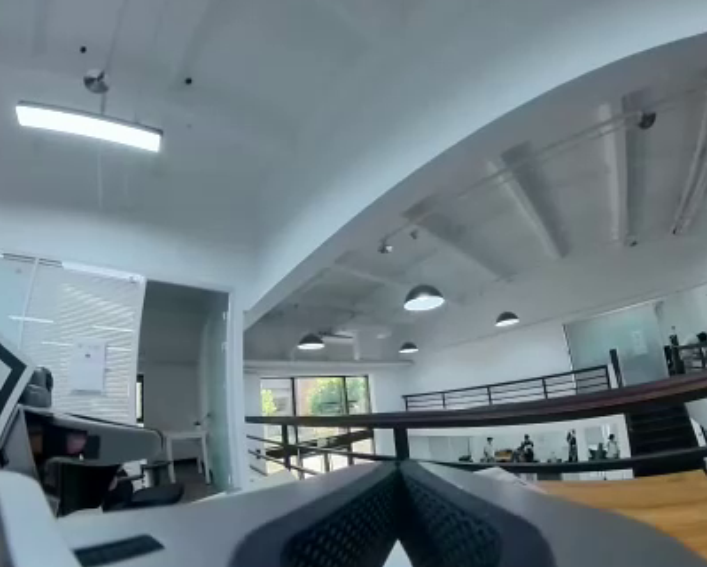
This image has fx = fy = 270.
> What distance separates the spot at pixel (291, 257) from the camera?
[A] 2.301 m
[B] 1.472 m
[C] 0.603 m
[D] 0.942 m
[A]
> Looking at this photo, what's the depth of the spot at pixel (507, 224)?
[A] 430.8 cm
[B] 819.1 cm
[A]
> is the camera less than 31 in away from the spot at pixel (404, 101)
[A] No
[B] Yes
[A]
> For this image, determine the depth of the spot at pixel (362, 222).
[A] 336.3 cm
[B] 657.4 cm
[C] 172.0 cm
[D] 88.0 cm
[C]
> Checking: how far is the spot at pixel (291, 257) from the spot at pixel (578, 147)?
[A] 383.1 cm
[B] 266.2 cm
[A]
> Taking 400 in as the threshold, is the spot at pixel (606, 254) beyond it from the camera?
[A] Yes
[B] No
[B]
